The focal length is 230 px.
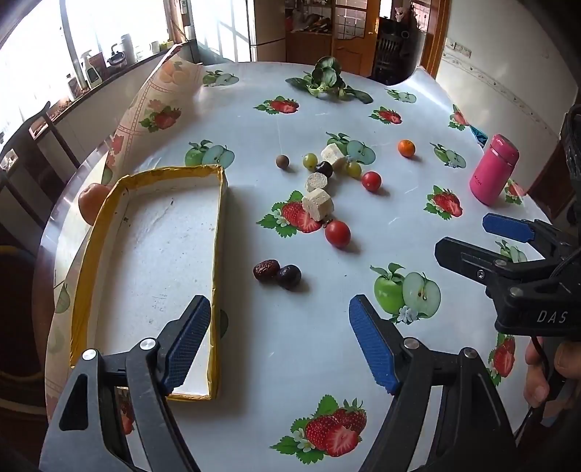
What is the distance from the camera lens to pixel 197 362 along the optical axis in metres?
0.189

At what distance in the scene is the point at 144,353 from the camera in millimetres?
62

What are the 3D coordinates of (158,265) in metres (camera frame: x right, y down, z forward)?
(-0.168, 0.037, 0.250)

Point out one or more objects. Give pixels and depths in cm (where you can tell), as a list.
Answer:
- brown longan (282, 161): 34.0 cm
- pink flask (494, 169)
- dark plum (289, 276): 23.2 cm
- small orange (406, 148): 36.3 cm
- yellow-rimmed white tray (218, 233): 23.4 cm
- dark grape (323, 169): 32.3 cm

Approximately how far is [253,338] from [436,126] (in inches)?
24.40

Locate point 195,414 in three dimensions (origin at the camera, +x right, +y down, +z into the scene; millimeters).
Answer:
(-95, 183, 161)

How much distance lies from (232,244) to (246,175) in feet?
0.407

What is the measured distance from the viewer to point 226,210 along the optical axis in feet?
0.989

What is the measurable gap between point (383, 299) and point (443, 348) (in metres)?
0.101

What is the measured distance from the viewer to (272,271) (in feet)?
0.786

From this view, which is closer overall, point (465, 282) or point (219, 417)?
point (219, 417)

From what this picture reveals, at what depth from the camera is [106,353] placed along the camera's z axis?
0.580 ft

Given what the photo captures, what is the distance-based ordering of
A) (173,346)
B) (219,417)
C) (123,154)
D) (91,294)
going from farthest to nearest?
1. (123,154)
2. (91,294)
3. (219,417)
4. (173,346)

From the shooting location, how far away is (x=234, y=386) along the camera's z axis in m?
0.180

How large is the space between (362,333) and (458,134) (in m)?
0.617

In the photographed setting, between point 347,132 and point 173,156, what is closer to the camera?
point 173,156

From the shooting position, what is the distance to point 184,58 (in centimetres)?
115.8

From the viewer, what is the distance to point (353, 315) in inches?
4.37
